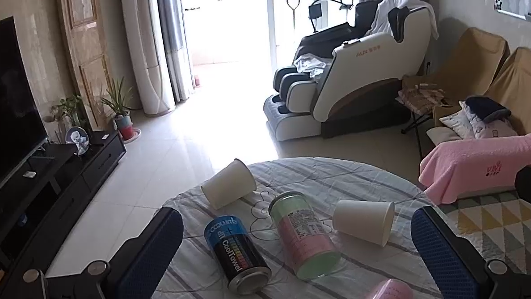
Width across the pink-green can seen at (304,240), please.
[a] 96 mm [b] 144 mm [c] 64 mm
[c]
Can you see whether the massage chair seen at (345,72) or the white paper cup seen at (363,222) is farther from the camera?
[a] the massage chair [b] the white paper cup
[a]
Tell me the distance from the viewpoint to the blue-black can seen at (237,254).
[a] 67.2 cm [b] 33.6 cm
[b]
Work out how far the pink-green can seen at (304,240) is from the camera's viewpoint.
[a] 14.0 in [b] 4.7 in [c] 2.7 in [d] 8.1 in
[a]
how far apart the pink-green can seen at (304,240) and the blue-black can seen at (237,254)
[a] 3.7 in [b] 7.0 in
[a]
